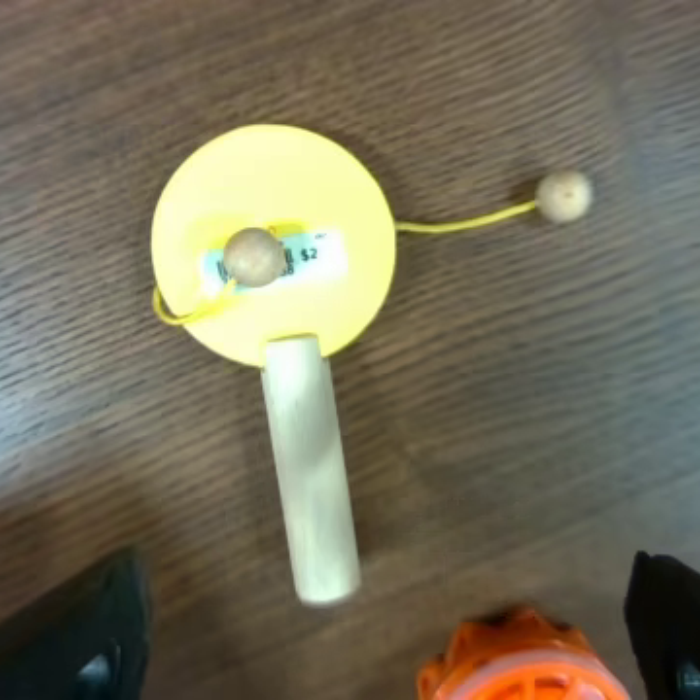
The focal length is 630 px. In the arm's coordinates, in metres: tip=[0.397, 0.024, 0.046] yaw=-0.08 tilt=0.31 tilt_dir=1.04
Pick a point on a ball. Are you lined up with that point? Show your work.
Ball: at (251, 249)
Going straight down, the gripper lands at: (371, 455)
Offset right in the image ≈ -0.025 m
Offset up in the image ≈ 0.049 m
Image right, in the arm's axes = (cos(yaw), sin(yaw)) = (cos(-0.08), sin(-0.08)) = (0.997, -0.080)
Image up, in the arm's axes = (-sin(yaw), cos(yaw)) = (0.080, 0.997)
Move = offset right × image right + offset up × image up = -0.025 × (0.997, -0.080) + 0.049 × (0.080, 0.997) = (-0.021, 0.051) m
New position = tip + move = (0.397, 0.024) + (-0.021, 0.051) = (0.376, 0.075) m
Distance to move = √((-0.021)² + 0.051²) = 0.055 m
Lined up (within 0.02 m)? 0.055 ≥ 0.02, so no
